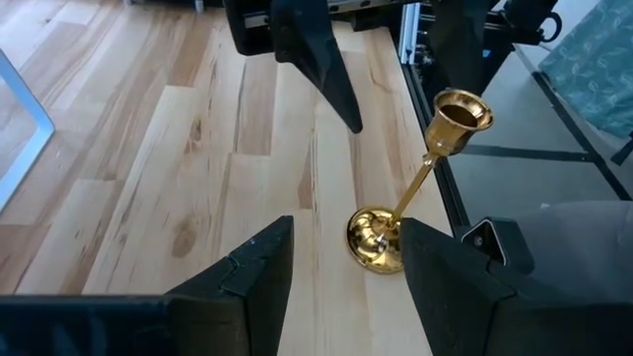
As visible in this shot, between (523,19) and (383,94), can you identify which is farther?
(523,19)

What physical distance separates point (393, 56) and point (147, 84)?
1.157 ft

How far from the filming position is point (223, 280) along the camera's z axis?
65 millimetres

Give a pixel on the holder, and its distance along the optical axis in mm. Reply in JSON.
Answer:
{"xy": [381, 237], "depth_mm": 291}

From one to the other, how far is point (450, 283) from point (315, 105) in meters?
0.35

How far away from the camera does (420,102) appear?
440 millimetres

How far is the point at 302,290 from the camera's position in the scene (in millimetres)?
263

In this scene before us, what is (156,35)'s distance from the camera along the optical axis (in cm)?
44.7

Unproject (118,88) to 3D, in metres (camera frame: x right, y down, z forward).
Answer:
(-0.236, -0.109, 0.374)

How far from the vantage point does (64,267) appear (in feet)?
0.81

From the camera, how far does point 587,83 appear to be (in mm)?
2100

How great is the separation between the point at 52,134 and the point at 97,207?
0.11m

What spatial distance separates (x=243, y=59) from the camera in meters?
0.44

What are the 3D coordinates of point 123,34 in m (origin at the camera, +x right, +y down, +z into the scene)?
(-0.270, -0.203, 0.438)

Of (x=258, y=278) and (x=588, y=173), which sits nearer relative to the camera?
(x=258, y=278)

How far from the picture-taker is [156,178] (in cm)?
30.8

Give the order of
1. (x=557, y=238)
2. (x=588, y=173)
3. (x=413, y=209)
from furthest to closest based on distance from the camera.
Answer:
(x=588, y=173) → (x=557, y=238) → (x=413, y=209)

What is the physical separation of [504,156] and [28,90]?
195.7cm
